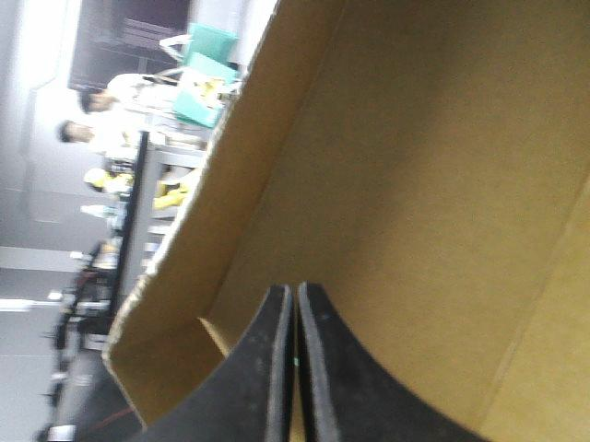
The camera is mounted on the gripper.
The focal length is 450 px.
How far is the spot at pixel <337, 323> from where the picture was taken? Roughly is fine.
0.1 m

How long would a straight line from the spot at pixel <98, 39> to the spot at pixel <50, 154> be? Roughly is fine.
1.1 m

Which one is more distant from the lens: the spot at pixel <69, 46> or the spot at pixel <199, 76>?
the spot at pixel <69, 46>

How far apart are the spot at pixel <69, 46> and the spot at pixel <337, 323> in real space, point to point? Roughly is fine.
4.4 m

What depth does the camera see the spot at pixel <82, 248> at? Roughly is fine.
3.8 m

